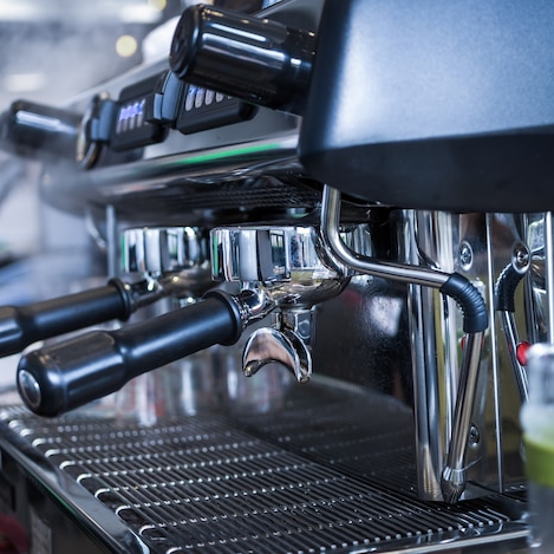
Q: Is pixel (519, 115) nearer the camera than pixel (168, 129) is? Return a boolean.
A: true
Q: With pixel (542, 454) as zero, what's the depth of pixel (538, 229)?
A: about 14.8 cm
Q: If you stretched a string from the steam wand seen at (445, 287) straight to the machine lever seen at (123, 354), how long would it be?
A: about 17.5 cm
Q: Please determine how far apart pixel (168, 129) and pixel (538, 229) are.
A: about 26.3 cm
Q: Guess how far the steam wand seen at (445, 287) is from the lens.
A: about 74.5 cm
